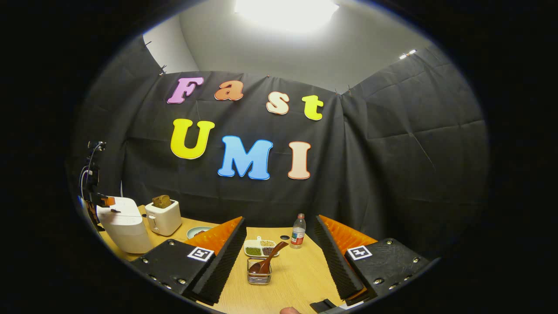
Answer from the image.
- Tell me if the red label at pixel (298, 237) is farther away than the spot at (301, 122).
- No
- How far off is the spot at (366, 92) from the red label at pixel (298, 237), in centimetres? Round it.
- ~133cm
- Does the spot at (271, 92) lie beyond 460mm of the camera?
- Yes
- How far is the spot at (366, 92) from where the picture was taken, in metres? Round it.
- 0.92m or so.
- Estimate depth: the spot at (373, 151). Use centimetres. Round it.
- Roughly 78cm from the viewpoint.
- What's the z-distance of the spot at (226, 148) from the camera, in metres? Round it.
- Its depth is about 0.89m.
